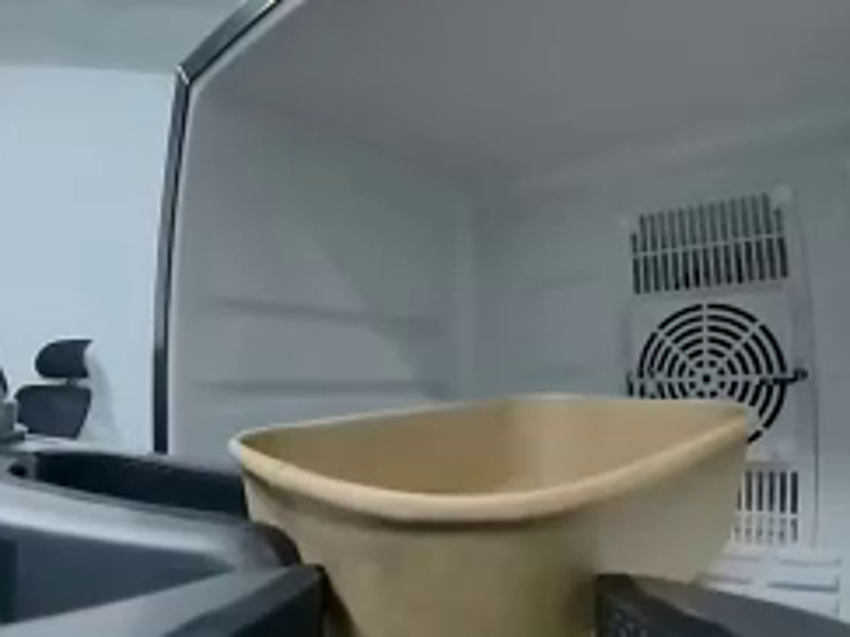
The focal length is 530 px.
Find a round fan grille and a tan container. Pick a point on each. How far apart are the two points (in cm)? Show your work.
Round fan grille: pixel (701, 351), depth ≈ 27.4 cm
Tan container: pixel (459, 533), depth ≈ 8.5 cm
Offset in the image plane ≈ 13.1 cm
Depth offset = 27.4 − 8.5 = 18.9 cm
Distance = √(offset in the image plane² + depth offset²) = √(13.1² + 18.9²) = 23.0 cm
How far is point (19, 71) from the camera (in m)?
1.899
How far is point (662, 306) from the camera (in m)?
0.294
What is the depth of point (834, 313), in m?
0.239
